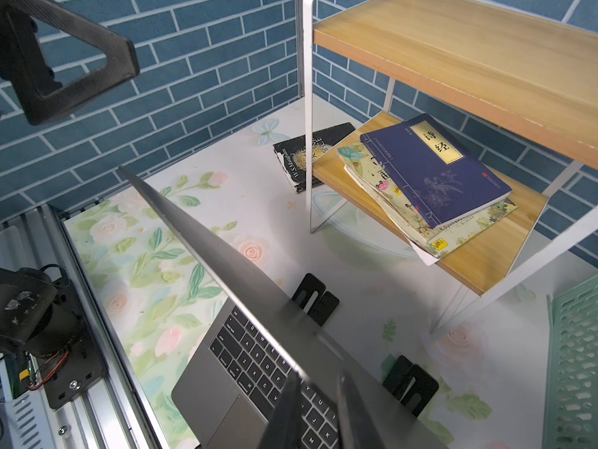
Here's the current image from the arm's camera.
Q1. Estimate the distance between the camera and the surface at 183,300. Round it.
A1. 18 inches

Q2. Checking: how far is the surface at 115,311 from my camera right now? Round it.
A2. 18 inches

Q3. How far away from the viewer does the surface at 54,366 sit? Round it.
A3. 16 inches

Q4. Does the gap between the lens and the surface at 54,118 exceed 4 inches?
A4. yes

